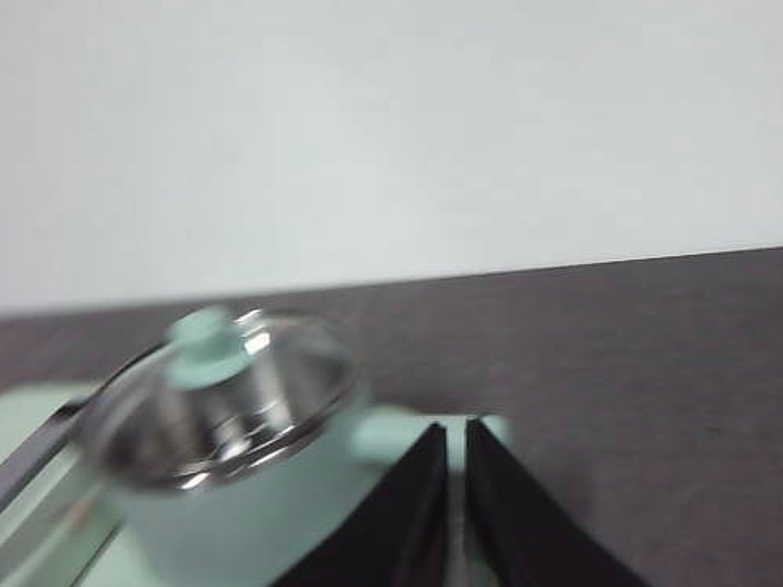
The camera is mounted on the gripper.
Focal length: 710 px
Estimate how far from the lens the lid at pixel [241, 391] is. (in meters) 0.419 m
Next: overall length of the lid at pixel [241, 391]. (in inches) 5.9 in
